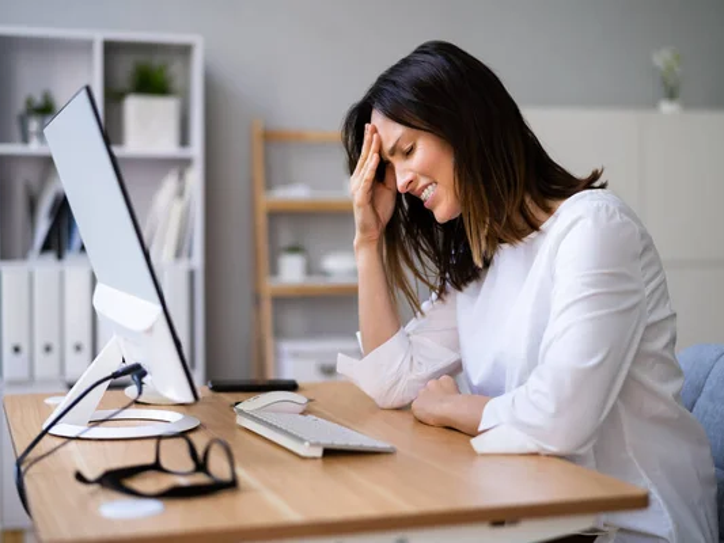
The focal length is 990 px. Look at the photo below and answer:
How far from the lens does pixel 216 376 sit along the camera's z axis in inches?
158

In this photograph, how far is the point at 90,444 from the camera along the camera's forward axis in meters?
1.41

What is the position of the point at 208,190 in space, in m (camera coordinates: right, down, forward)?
(-0.61, -0.32, 3.95)

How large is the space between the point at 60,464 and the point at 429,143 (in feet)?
2.65

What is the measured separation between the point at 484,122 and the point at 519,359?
40 cm

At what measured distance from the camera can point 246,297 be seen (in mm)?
4010

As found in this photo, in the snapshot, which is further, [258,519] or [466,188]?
[466,188]

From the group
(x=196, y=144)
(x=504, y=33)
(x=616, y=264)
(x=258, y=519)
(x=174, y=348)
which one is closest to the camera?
(x=258, y=519)

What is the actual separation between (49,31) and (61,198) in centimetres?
59

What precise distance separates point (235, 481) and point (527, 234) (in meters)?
0.76

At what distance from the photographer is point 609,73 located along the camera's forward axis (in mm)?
4461

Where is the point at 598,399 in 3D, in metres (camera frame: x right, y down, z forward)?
(0.33, 0.18, 1.39)

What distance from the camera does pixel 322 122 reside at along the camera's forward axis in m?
4.09

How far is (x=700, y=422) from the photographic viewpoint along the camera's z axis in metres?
1.70

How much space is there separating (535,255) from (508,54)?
2.77m

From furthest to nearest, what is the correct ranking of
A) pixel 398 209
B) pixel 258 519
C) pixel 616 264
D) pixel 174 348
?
pixel 398 209
pixel 616 264
pixel 174 348
pixel 258 519

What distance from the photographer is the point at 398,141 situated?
5.69 ft

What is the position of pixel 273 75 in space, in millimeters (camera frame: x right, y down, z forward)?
(-359, -798, 4030)

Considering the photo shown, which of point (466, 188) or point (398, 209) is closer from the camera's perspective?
point (466, 188)

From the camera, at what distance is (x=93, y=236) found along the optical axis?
4.91 feet

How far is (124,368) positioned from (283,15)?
2.82m

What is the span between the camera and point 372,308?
75.9 inches
